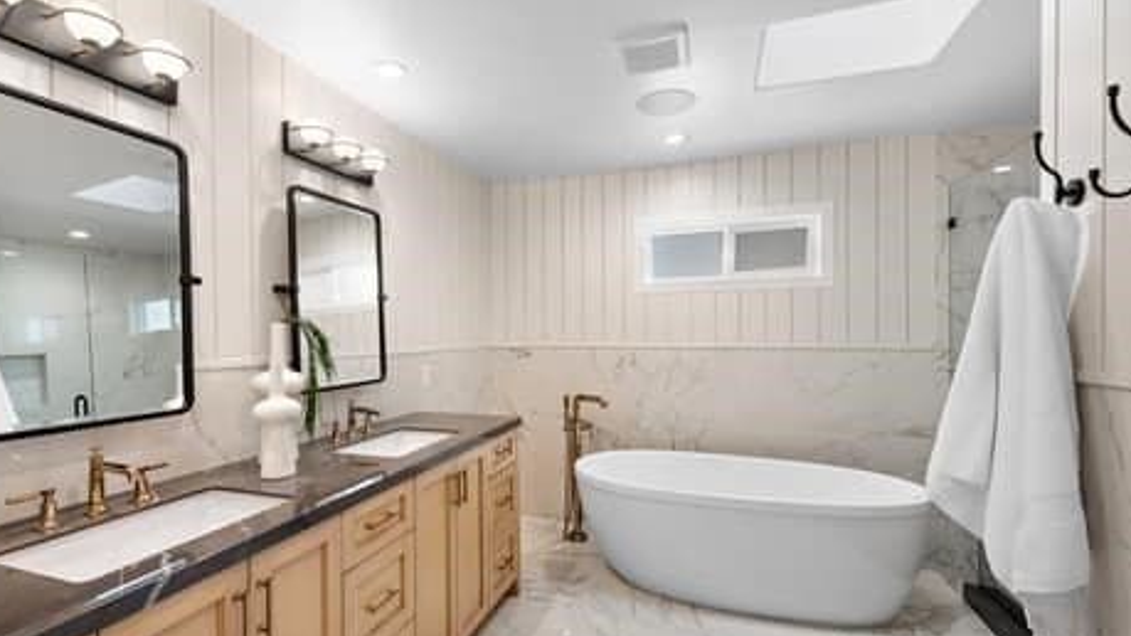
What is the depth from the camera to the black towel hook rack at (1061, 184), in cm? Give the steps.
Edge pixels: (1031, 138), (1084, 200)
Physical size parallel to the image plane ~ 14.3 cm
Apparent size = sqrt((1084 - 1031)**2 + (200 - 138)**2) = 82 px
Focal length ~ 530 px
Distance from the camera = focal length * physical size / apparent size = 530 * 14.3 / 82 = 92.4 cm
